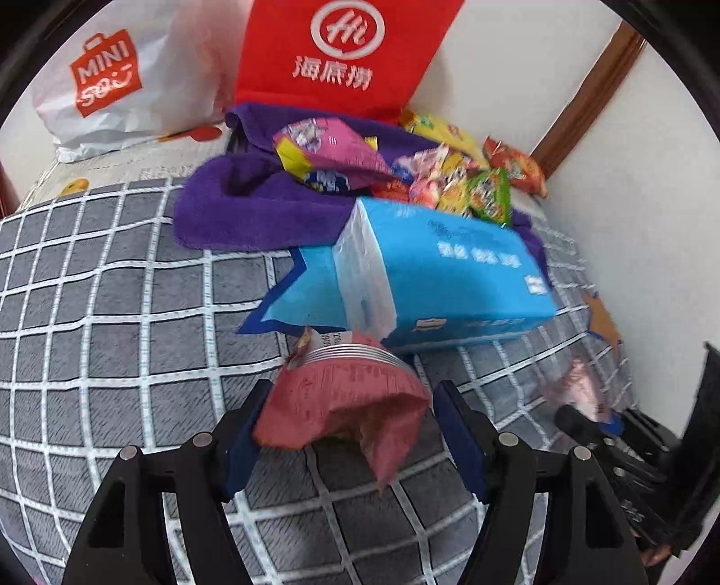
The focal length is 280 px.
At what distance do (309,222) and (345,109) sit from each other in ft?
0.757

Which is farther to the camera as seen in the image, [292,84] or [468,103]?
[468,103]

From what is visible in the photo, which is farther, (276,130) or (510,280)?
(276,130)

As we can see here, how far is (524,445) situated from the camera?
0.066 metres

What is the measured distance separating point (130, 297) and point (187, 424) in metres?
0.088

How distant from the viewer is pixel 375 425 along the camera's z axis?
10.9 centimetres

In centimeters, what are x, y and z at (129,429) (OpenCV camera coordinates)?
(-11.6, 6.1, 9.7)

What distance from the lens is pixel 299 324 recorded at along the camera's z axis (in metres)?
0.162

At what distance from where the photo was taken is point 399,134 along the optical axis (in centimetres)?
31.1

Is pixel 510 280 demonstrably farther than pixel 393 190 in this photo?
No

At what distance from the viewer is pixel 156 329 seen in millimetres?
130

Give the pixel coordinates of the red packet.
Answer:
[346, 405]

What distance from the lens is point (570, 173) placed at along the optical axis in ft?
1.527

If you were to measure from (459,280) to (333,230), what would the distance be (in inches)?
3.55

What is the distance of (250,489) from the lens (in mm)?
106

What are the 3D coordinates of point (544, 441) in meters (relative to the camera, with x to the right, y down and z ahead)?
(0.150, 0.102, 0.164)

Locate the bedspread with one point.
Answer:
(112, 338)

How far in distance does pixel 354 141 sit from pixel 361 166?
2.5 cm

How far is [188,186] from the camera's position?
5.77 inches
